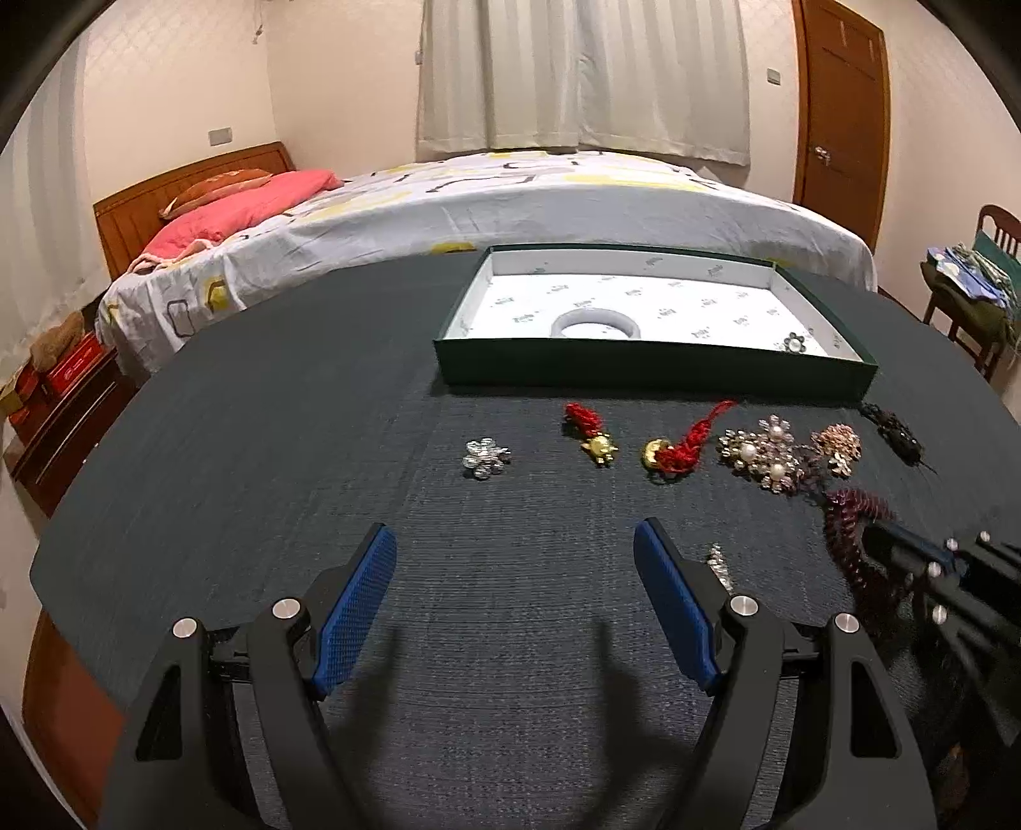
* **the bed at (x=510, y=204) vs the small pearl flower brooch at (x=795, y=343) farther:** the bed
* **the silver flower brooch at (x=486, y=457) width, estimated:** 0.8 in
* **less depth (the green tray vs the silver flower brooch at (x=486, y=457)):** the silver flower brooch
